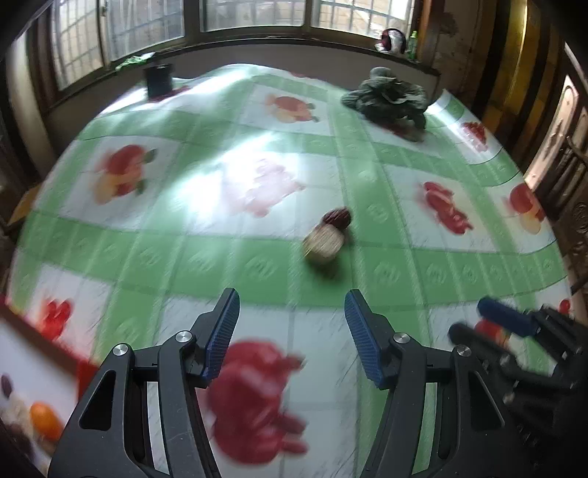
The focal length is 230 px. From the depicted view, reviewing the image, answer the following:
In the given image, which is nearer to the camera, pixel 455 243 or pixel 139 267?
pixel 139 267

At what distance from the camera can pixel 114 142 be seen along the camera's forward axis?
22.3cm

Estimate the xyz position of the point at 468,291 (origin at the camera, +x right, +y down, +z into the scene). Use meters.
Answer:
(0.168, 0.048, 0.163)

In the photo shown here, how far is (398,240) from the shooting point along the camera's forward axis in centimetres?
19.5

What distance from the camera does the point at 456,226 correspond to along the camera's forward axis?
8.40 inches

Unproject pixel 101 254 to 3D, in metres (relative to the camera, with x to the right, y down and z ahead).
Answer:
(-0.189, 0.014, 0.167)

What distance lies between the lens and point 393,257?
7.19 inches

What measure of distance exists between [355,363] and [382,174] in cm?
21.6

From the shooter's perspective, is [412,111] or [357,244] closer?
[357,244]

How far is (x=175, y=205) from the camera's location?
0.207 meters

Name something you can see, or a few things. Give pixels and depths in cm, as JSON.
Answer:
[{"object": "walnut", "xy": [323, 242], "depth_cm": 16.5}, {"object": "date", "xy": [336, 217], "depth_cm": 18.2}]

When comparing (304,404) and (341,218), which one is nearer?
(304,404)

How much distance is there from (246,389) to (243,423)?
24 millimetres

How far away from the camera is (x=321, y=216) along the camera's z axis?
0.206 meters

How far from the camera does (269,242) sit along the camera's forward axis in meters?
0.186

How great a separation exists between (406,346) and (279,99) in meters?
0.404

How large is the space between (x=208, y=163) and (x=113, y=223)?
13.2cm

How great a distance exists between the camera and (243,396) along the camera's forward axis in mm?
114
